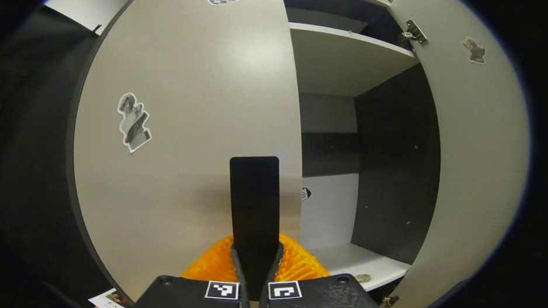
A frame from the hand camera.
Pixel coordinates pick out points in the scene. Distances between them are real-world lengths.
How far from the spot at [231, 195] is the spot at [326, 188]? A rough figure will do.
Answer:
roughly 39cm
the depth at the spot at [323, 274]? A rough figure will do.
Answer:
roughly 8cm
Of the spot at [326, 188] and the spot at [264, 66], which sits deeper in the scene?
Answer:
the spot at [326, 188]
